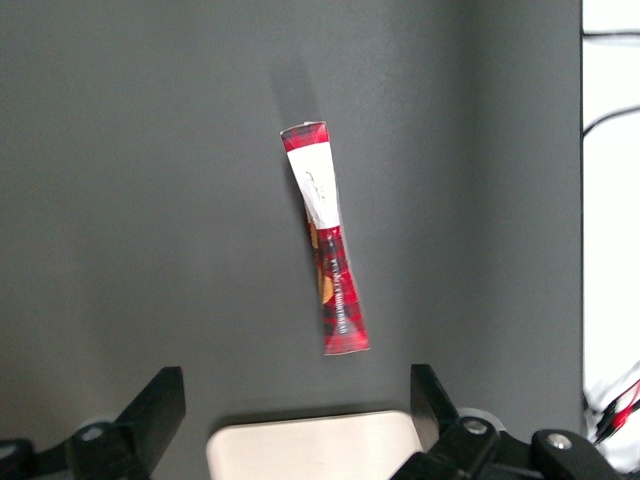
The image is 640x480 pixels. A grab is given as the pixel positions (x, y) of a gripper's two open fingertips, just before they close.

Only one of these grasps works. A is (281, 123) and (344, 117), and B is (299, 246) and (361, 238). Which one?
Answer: B

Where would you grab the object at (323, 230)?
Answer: [[306, 244], [353, 235]]

